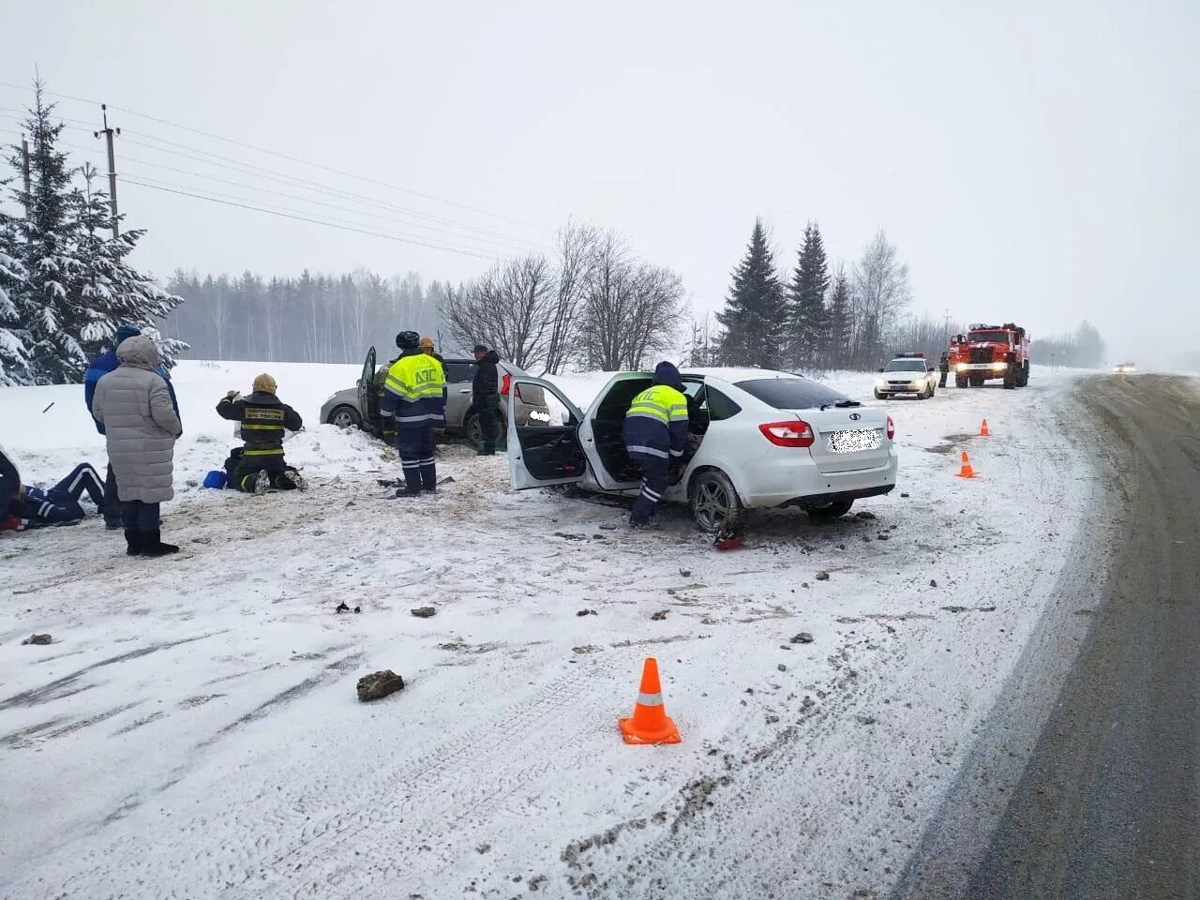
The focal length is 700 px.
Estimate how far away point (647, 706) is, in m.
3.06
